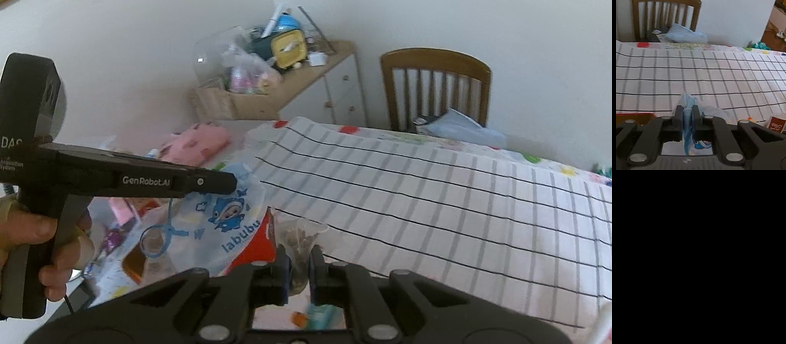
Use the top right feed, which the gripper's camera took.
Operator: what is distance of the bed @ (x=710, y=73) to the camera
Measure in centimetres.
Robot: 47.8 centimetres
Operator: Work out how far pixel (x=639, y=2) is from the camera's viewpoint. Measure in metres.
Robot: 0.927 metres
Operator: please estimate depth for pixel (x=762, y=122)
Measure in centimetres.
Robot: 39.4 centimetres
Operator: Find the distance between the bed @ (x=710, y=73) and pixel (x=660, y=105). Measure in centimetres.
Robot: 18.0 centimetres
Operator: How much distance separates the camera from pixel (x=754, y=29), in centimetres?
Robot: 138.7 centimetres
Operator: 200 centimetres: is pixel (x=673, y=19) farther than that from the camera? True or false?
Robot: false
